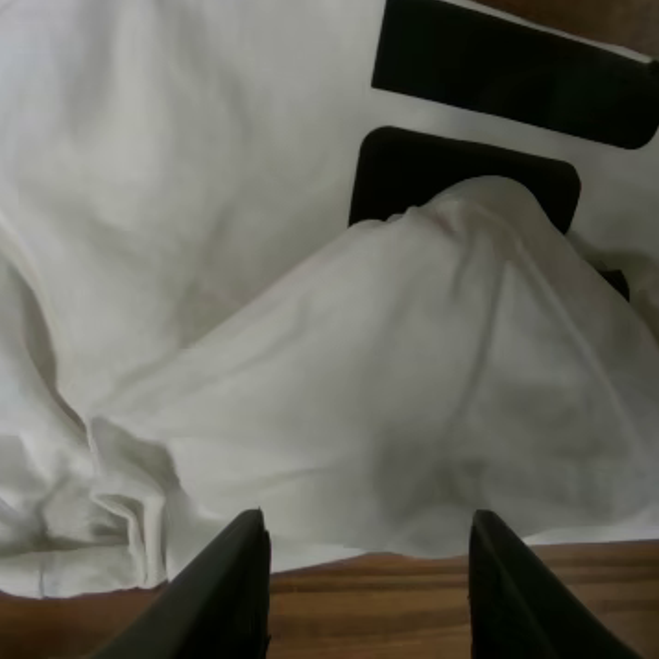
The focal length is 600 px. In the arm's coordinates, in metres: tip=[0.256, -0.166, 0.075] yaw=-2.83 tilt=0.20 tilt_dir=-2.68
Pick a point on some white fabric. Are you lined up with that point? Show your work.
White fabric: pixel (71, 157)
Where the gripper would land: (318, 346)
Error right in the image ≈ -0.056 m
Error up in the image ≈ 0.047 m
Image right, in the arm's axes = (cos(yaw), sin(yaw)) = (cos(-2.83), sin(-2.83)) = (-0.952, -0.307)
Image up, in the arm's axes = (-sin(yaw), cos(yaw)) = (0.307, -0.952)
Move = error right · image right + error up · image up = -0.056 · (-0.952, -0.307) + 0.047 · (0.307, -0.952) = (0.068, -0.028) m
Target = tip + move = (0.256, -0.166) + (0.068, -0.028) = (0.324, -0.194) m
Length of the move = √(0.068² + (-0.028)²) = 0.074 m
Lined up (within 0.02 m)? 0.074 ≥ 0.02, so no
